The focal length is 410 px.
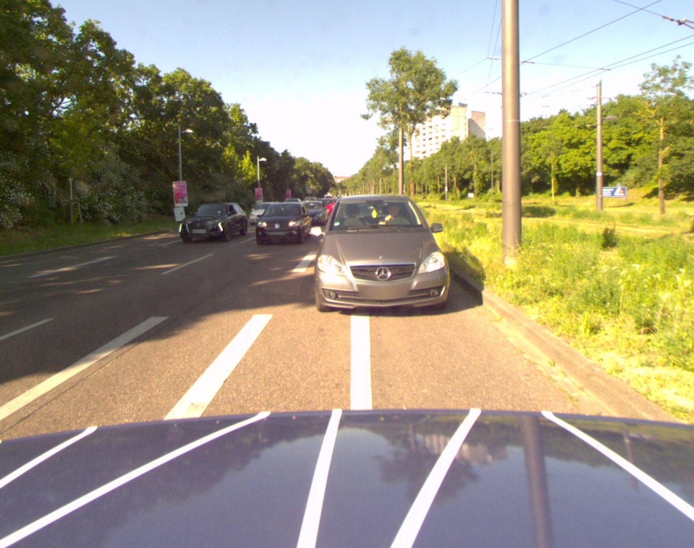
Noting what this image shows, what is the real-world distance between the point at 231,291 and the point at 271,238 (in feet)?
19.6

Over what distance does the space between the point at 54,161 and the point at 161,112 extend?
341 inches

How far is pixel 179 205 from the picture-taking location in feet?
83.4

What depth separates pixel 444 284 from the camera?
17.3ft

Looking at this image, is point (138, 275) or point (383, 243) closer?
point (383, 243)

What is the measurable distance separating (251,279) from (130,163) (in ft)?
77.0

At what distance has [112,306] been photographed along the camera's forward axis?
22.5ft

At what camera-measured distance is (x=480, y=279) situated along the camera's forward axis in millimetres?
7230

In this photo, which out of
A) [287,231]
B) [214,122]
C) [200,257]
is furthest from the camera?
[214,122]

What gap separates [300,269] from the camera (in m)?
9.73

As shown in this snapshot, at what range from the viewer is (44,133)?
72.9ft

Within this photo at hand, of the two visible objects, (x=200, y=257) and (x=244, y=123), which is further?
(x=244, y=123)

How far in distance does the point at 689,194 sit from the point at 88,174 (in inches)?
1906

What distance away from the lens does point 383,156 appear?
122ft

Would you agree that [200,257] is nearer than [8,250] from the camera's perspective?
Yes

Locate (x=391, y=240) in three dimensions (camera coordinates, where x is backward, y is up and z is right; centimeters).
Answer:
(-559, 47, 60)

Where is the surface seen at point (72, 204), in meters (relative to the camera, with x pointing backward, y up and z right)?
(-19.14, 3.33, -13.30)

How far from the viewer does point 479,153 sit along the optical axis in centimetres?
5045

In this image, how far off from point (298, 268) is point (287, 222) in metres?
4.37

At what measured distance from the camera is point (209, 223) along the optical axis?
1511 cm

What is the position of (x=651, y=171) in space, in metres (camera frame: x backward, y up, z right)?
(-36.37, 9.27, 27.30)

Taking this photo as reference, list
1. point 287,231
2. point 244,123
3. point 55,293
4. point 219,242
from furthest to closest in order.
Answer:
point 244,123
point 219,242
point 287,231
point 55,293

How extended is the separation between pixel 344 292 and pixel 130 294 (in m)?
4.78
